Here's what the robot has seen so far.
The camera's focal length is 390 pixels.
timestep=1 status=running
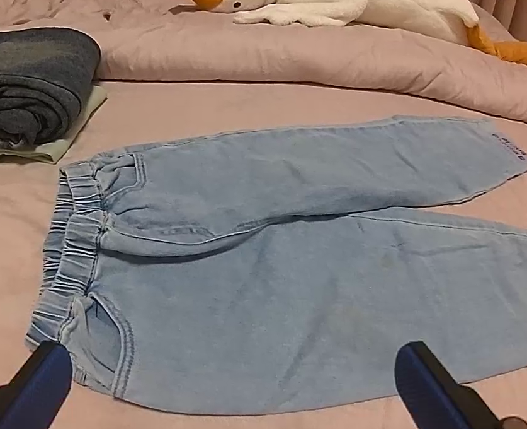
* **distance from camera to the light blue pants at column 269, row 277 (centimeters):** 32.2
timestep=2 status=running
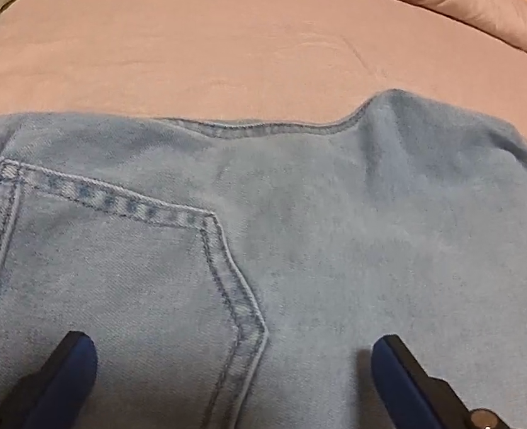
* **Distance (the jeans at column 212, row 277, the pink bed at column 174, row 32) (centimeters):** 22.6
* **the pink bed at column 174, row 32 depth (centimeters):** 27.6
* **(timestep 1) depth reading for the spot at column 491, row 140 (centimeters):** 56.6
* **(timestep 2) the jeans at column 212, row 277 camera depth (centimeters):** 13.1
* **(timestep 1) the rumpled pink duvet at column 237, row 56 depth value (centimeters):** 59.4
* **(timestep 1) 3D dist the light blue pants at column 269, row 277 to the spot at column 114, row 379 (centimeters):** 15.0
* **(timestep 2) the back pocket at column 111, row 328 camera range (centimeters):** 11.1
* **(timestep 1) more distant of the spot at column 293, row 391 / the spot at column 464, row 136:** spot at column 464, row 136
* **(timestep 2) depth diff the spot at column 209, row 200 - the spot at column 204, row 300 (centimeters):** 2.2
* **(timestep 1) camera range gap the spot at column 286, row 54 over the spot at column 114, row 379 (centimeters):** 36.0
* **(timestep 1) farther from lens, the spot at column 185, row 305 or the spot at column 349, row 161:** spot at column 349, row 161
